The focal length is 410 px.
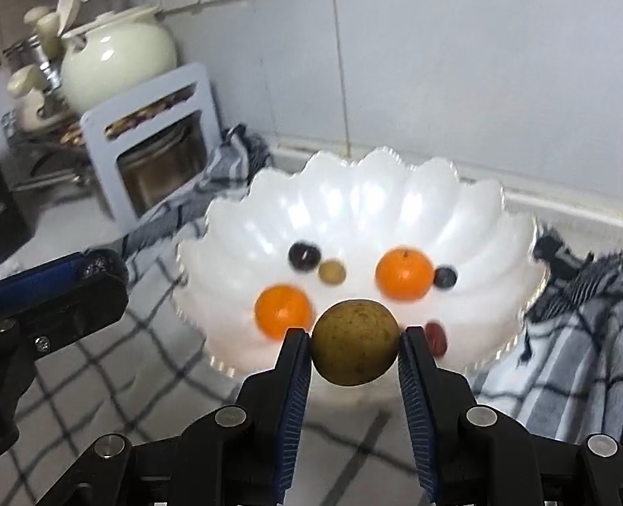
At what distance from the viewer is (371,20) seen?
348 millimetres

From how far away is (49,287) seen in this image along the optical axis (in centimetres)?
13.2

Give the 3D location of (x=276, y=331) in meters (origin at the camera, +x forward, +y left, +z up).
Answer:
(0.300, 0.026, -0.058)

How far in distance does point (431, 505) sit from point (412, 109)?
1.142 feet

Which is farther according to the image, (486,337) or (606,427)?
(486,337)

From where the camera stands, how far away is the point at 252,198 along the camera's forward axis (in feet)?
1.282

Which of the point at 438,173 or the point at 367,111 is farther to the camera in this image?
the point at 367,111

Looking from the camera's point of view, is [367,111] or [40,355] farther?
[367,111]

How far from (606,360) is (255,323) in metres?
0.265

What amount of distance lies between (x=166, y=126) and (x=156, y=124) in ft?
0.132

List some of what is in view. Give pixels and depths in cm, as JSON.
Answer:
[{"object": "round yellow-brown fruit", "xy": [355, 341], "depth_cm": 11.3}, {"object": "small greenish fruit", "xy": [330, 271], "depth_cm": 34.7}, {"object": "bowl", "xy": [468, 210], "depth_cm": 35.6}]

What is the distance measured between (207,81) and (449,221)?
34.3 cm

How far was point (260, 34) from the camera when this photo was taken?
428 mm

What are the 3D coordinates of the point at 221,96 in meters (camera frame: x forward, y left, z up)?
(0.524, 0.126, 0.211)

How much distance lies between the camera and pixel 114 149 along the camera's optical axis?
399mm

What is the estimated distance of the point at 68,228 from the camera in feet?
1.744

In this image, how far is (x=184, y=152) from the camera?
51.1 cm

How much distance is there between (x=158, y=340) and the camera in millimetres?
340
